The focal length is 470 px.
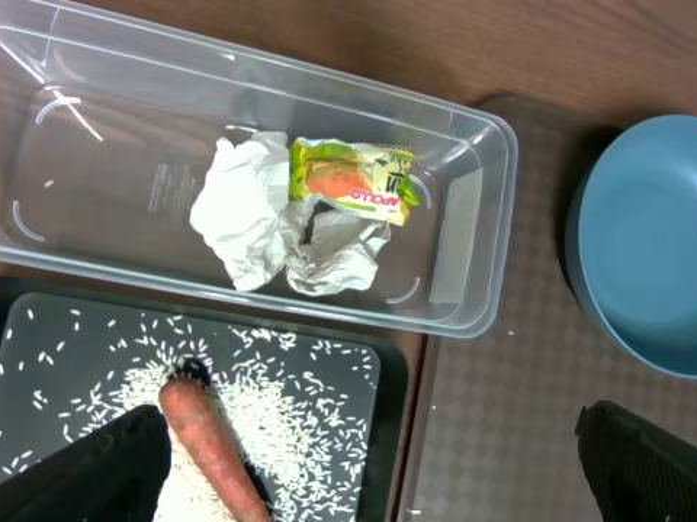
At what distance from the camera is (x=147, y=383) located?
31.9cm

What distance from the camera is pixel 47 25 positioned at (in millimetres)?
259

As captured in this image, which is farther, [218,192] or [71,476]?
[218,192]

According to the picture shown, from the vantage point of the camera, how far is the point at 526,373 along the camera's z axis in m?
0.36

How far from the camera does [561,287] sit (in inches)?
14.80

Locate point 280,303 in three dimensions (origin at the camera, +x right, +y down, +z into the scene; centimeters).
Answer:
(-3.8, 2.4, 27.0)

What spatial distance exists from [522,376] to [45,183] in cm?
36.9

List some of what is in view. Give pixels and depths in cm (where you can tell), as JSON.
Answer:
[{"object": "clear tub", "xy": [485, 218]}, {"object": "carrot", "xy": [201, 450], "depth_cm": 29.9}, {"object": "wrapper", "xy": [350, 177], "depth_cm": 30.2}]

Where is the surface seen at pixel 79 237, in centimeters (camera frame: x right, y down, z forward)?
(-18.0, -1.6, 32.3)

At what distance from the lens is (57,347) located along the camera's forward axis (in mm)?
312

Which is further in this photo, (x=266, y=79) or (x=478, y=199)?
(x=478, y=199)

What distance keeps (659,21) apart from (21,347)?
58.2cm

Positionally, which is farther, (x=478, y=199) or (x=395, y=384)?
(x=395, y=384)

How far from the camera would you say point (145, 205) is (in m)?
0.33

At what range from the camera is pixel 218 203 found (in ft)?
1.01

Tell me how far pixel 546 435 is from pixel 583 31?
34.8cm

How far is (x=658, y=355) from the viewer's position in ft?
1.17

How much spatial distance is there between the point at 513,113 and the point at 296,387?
0.27 metres
